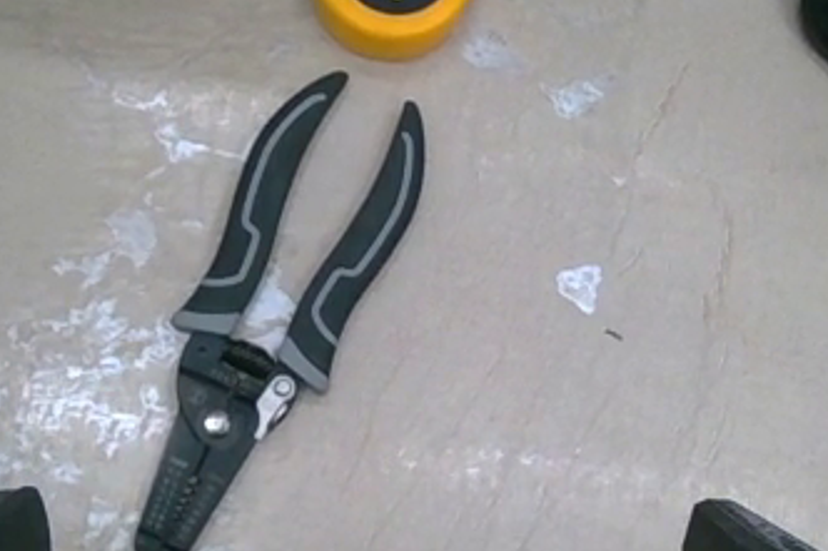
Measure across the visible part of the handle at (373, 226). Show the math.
True span ~ 9.6 cm
Opposite edges: (298, 377), (423, 127)
Span in pixels = sqrt((423 - 298)**2 + (377 - 127)**2) = 280 px
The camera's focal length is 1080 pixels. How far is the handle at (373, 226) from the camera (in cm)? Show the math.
Depth = focal length * true span / span in pixels = 1080 * 9.6 / 280 = 37.0 cm
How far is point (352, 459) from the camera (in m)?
0.363
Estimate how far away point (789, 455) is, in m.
0.384
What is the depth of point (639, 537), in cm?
37.2
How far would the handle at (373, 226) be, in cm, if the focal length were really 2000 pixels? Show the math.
Depth = focal length * true span / span in pixels = 2000 * 9.6 / 280 = 68.6 cm
